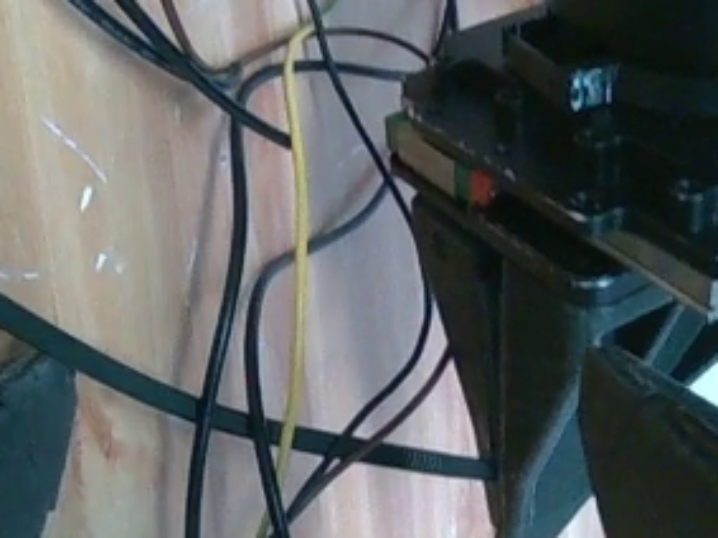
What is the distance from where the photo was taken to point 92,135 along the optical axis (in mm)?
162

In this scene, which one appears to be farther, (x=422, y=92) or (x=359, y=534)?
(x=359, y=534)

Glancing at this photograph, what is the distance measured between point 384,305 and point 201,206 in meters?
0.08

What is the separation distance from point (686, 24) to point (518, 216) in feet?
0.13

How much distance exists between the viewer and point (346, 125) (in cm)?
24.1

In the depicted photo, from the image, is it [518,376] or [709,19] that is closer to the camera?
[709,19]

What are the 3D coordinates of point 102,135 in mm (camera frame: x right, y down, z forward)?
(-43, -22, 164)

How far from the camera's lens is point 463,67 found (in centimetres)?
18.3

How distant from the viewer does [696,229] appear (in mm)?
139

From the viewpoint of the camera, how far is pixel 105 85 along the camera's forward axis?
164mm

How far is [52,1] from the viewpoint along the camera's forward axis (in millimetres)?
153

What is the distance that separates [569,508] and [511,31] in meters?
0.10

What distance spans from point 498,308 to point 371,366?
7.9cm

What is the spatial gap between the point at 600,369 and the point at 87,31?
97 millimetres

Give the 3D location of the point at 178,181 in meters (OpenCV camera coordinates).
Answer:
(-0.034, -0.016, 0.182)

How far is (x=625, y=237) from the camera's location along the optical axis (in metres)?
0.15

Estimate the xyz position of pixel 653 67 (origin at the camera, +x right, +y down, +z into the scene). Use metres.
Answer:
(0.046, -0.032, 0.155)

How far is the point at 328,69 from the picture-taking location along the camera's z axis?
0.23 m

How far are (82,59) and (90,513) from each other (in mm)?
75

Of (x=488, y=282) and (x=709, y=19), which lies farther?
(x=488, y=282)

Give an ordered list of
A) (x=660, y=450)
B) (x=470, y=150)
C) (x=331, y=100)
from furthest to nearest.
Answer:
(x=331, y=100)
(x=470, y=150)
(x=660, y=450)

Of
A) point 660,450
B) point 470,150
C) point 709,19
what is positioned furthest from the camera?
point 470,150

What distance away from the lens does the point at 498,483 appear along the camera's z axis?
0.20 metres
